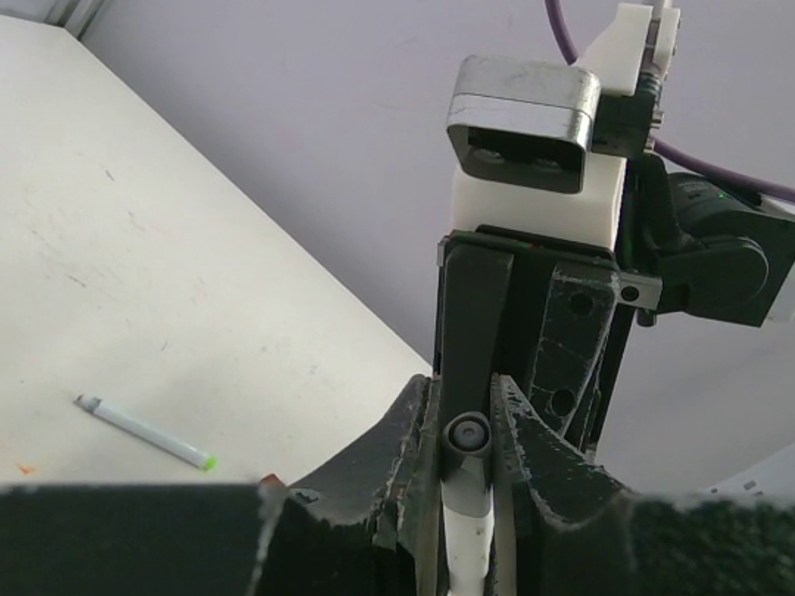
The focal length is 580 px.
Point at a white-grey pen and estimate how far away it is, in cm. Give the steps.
Position in the image: (94, 406)
Edge pixels: (76, 397), (213, 465)
Apparent span = sqrt((213 - 76)^2 + (465 - 397)^2) = 153 px
True span ≈ 8.4 cm
Distance from the camera = focal length * true span / apparent span = 580 * 8.4 / 153 = 31.8 cm
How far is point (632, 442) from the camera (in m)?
0.733
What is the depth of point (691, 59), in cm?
56.0
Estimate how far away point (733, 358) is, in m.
0.675
